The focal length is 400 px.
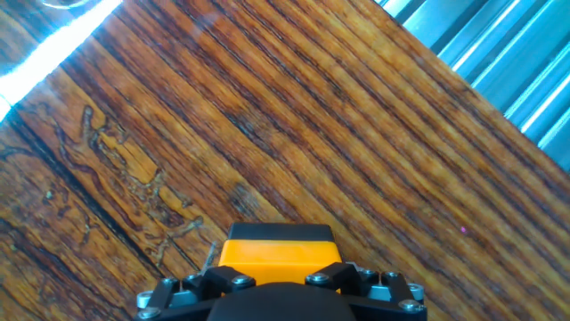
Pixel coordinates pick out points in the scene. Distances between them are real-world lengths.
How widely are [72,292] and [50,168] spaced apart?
0.327 feet

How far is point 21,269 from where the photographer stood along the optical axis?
0.318m

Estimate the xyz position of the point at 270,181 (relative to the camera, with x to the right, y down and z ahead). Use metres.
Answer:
(-0.014, 0.020, 0.331)

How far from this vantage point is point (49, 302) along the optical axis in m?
0.318

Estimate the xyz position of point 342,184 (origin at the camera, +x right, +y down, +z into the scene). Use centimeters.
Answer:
(4.5, 2.3, 33.4)

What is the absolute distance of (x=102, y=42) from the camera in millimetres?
328

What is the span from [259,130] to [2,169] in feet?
0.676

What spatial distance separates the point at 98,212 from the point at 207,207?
8.6 centimetres

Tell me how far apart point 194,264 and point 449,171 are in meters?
0.224

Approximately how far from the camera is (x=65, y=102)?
0.324m

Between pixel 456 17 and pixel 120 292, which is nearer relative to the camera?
pixel 120 292

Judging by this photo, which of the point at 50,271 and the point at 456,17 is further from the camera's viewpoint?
the point at 456,17

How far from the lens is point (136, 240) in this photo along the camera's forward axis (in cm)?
32.3

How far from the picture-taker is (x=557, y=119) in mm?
346

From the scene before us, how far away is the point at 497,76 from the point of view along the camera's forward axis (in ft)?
1.130

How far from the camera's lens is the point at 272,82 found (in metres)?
0.334

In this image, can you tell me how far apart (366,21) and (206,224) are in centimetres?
21.5

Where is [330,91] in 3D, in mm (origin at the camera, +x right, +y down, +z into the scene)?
(36, -55, 336)

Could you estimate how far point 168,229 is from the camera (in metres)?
0.325
